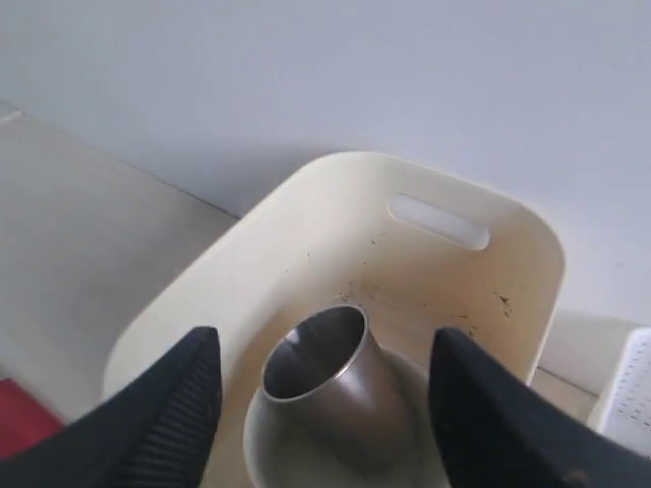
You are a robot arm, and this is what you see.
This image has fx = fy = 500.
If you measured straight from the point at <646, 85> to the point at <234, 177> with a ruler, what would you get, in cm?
~33.3 centimetres.
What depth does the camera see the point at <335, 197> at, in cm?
~36.6 centimetres.
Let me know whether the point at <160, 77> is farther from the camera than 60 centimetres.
No.
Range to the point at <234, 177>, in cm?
~47.1 centimetres.
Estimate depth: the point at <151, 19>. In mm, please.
~405 millimetres.
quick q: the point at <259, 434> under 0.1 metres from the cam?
No.
